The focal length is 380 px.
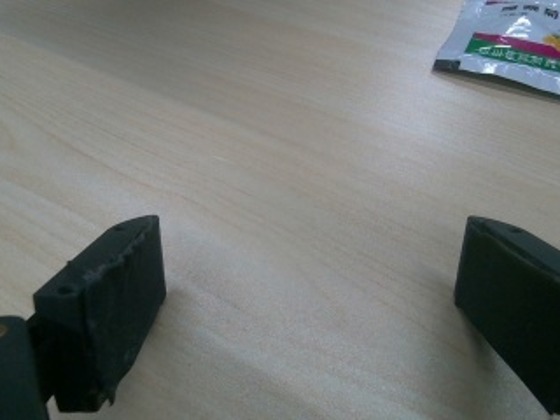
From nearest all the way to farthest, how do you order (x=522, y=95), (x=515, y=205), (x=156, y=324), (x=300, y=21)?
(x=156, y=324) < (x=515, y=205) < (x=522, y=95) < (x=300, y=21)

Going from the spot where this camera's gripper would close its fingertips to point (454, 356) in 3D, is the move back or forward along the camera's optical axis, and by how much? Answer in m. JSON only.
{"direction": "back", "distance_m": 0.018}

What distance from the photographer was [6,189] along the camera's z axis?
0.406 ft

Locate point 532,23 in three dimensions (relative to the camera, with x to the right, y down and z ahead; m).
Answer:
(0.115, -0.085, 0.173)

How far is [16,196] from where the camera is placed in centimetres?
12.2

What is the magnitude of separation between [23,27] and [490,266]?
227 millimetres

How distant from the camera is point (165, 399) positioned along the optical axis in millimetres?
87

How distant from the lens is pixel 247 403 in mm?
87

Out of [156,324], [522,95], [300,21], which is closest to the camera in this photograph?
[156,324]

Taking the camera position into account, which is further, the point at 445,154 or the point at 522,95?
the point at 522,95

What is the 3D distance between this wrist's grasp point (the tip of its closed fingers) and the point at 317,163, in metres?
0.031

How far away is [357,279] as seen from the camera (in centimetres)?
10.6

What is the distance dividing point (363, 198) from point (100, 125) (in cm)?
10.1

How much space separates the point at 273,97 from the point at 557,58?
0.390 ft

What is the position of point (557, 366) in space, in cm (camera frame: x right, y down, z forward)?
(4.4, 2.5, 6.1)

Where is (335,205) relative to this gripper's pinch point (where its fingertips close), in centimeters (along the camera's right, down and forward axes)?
(1.0, -0.8, 0.9)

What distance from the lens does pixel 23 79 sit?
0.160 metres

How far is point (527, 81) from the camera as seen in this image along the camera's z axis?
154 mm

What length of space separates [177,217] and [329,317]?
0.180ft

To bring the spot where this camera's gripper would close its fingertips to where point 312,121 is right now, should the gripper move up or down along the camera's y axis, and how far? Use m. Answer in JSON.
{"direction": "up", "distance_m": 0.040}

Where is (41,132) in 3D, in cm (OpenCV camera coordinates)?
(-9.0, -2.9, 14.0)

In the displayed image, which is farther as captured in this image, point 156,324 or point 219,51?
point 219,51

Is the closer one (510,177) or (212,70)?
(510,177)

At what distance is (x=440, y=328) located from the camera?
0.098 metres

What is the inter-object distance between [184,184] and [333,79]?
8.0 centimetres

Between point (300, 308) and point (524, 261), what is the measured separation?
0.175 feet

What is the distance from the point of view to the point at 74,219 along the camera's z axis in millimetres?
117
